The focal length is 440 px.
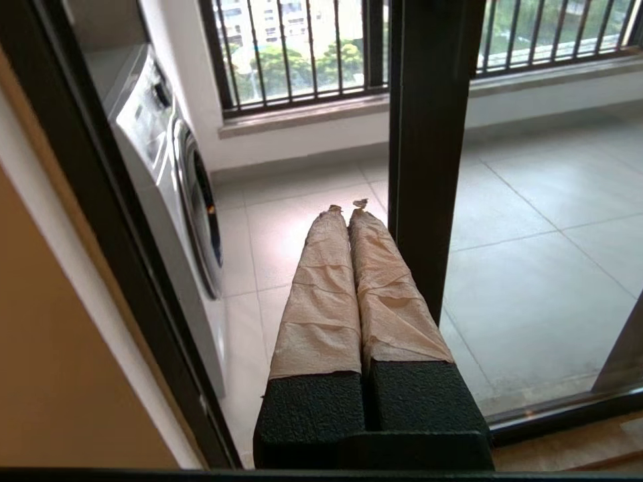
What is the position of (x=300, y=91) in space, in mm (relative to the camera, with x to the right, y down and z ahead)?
(-117, -803, 2354)

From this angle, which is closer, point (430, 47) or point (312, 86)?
point (430, 47)

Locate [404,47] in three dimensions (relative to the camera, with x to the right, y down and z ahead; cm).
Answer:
(8.4, -19.6, 44.6)

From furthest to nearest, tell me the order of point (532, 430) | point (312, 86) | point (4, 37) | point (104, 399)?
point (312, 86) → point (532, 430) → point (104, 399) → point (4, 37)

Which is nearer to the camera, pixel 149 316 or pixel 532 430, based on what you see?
pixel 149 316

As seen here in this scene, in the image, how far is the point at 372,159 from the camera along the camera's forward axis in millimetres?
2406

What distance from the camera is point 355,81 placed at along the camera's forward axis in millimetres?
2381

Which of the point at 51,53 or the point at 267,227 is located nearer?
the point at 51,53

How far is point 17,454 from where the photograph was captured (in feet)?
1.816

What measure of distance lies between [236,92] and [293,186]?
593 millimetres

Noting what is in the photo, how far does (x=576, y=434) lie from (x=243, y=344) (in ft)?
3.172

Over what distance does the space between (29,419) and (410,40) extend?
2.021 feet

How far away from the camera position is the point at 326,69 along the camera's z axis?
90.95 inches

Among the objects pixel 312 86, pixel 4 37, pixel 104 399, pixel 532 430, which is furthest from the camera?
pixel 312 86

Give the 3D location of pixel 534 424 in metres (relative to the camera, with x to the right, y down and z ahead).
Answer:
(0.513, 0.443, 1.058)

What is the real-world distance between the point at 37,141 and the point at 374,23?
2.118 meters

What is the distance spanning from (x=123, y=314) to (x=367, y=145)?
2.057 m

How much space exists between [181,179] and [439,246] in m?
0.625

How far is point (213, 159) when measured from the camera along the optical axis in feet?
7.489

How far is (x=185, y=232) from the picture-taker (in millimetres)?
946

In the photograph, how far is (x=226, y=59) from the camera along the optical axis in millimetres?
2172

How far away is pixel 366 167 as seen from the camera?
233.8cm

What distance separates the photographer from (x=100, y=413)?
531mm
